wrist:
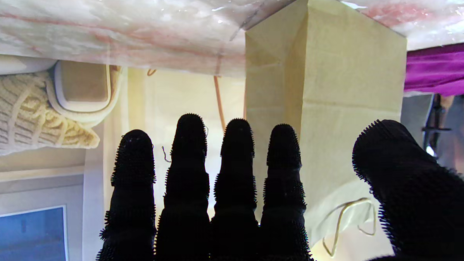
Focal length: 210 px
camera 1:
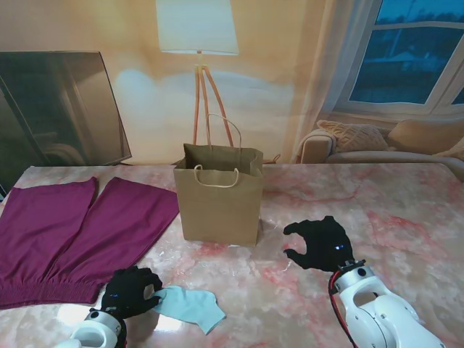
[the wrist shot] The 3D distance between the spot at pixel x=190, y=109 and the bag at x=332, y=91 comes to forty-one centimetres.
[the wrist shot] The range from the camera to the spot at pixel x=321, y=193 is twenty-four centimetres.
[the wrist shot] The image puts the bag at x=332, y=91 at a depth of twenty-three centimetres.
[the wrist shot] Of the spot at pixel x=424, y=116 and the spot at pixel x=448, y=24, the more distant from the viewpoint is the spot at pixel x=424, y=116.
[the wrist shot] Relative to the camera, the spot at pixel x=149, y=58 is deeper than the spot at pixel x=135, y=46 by six centimetres.
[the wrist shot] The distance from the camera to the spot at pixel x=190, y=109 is fifty-eight centimetres.
